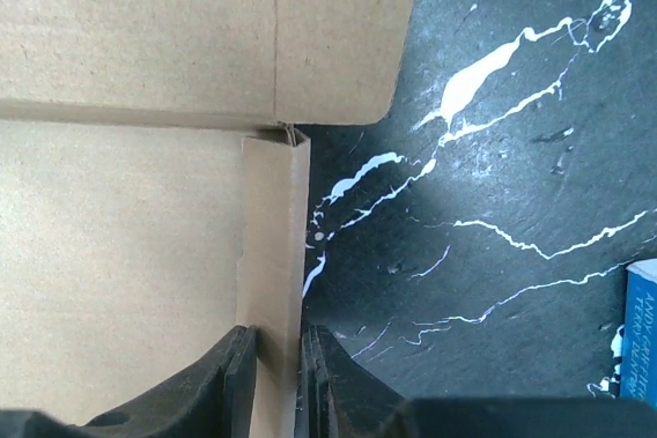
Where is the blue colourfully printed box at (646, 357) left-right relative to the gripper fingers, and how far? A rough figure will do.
Close to 11 cm right.

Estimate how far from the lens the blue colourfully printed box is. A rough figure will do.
Somewhere near 14 cm.

